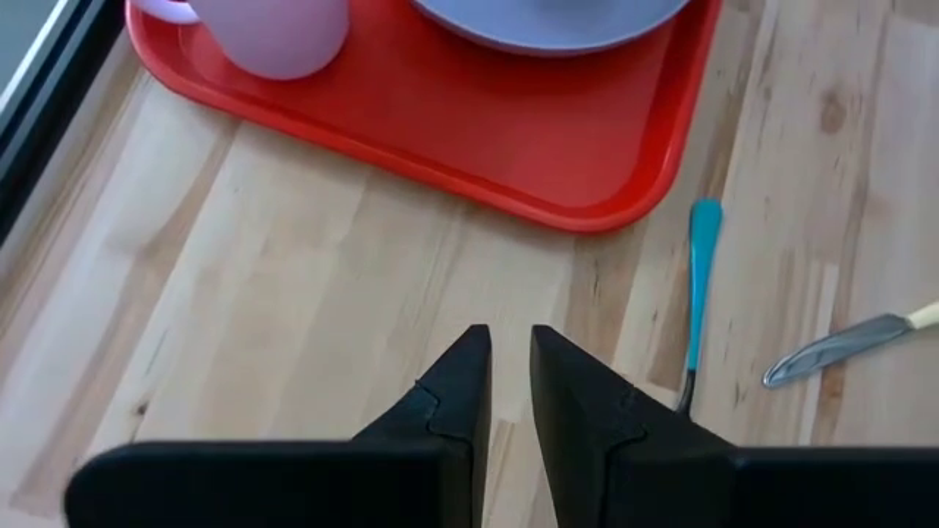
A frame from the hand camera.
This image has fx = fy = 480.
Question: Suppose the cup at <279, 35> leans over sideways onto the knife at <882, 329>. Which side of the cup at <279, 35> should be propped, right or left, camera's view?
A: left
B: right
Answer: B

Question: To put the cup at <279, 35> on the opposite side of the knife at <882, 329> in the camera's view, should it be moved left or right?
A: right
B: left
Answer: A

